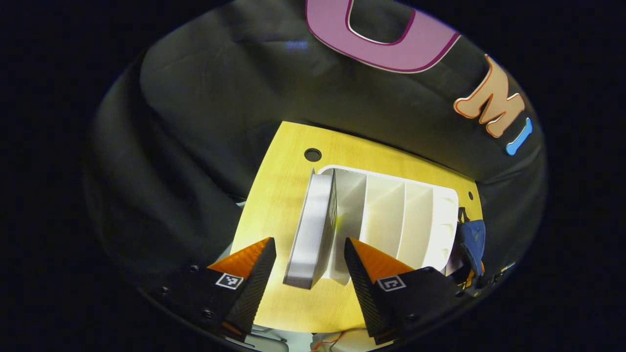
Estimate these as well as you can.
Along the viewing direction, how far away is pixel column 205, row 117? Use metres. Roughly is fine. I'd say 0.30 metres.
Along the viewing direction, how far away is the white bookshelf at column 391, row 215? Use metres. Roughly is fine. I'd say 0.27 metres.
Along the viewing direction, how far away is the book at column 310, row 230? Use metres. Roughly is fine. I'd say 0.14 metres.
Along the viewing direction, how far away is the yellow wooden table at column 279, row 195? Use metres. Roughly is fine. I'd say 0.38 metres.
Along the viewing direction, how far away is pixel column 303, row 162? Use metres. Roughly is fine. I'd say 0.43 metres.
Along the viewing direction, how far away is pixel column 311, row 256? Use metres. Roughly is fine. I'd say 0.13 metres.
